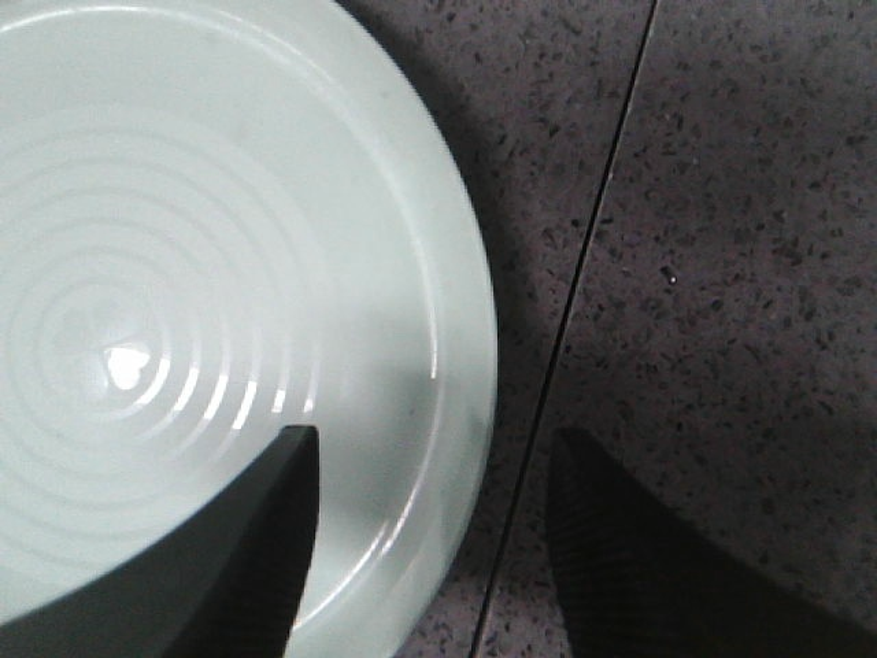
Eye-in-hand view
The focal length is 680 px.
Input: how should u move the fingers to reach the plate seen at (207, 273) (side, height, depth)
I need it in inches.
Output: That's 2.1 in to the left, 0.9 in up and 1.9 in forward.
